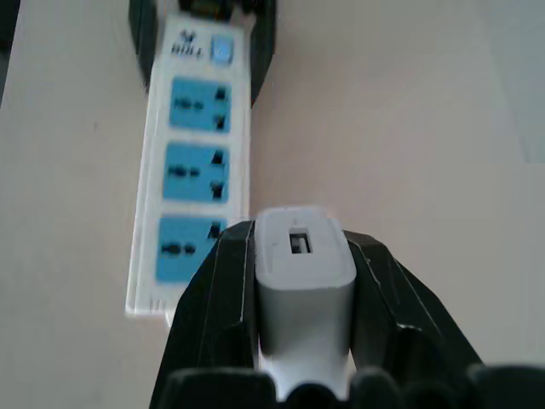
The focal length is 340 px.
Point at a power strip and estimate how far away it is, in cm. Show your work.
Location: (193, 183)
Edge pixels: (141, 162), (249, 174)
Size in the image = √((249 − 141)² + (174 − 162)²) = 109 px
Real size ≈ 5.9 cm
Depth = focal length × real size / size in the image = 340 × 5.9 / 109 = 18.4 cm
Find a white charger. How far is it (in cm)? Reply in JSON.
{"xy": [305, 267], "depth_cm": 7.3}
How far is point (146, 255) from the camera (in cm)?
16.4
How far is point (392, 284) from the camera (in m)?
0.067
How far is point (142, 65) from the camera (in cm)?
20.0
